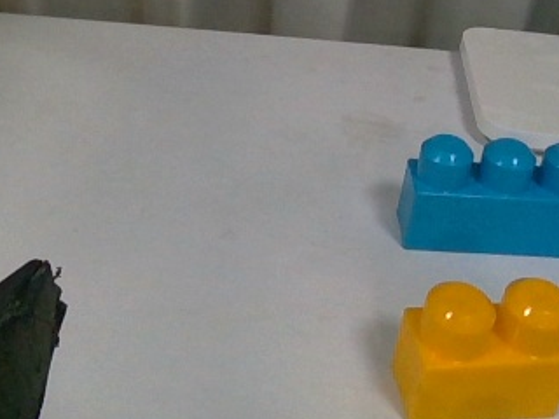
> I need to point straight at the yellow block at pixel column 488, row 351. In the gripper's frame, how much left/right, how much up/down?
7.2 centimetres to the right and 13.1 centimetres down
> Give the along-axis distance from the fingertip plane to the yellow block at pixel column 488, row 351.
Roughly 11.5 centimetres
